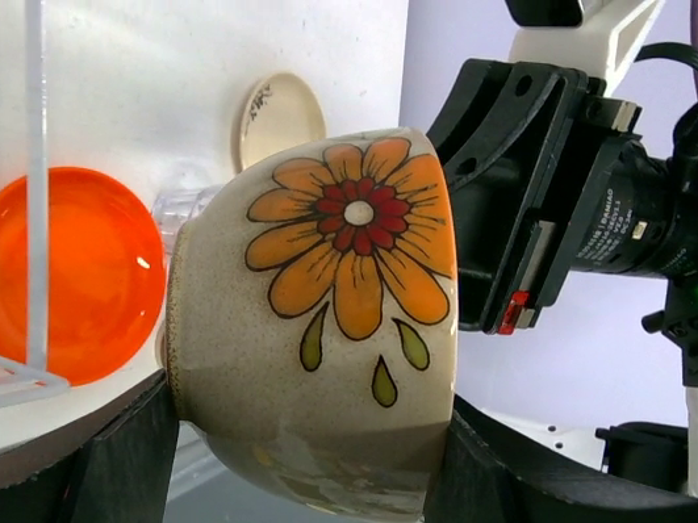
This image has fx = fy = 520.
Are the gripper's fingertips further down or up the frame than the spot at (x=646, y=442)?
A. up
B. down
A.
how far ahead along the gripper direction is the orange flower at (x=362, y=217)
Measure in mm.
7 millimetres
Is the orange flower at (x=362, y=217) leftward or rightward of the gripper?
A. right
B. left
A.
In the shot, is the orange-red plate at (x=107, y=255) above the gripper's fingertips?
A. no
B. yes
B.
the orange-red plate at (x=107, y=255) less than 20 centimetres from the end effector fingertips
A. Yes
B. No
B.
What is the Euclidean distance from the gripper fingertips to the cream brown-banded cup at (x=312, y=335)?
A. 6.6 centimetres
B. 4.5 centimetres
B.
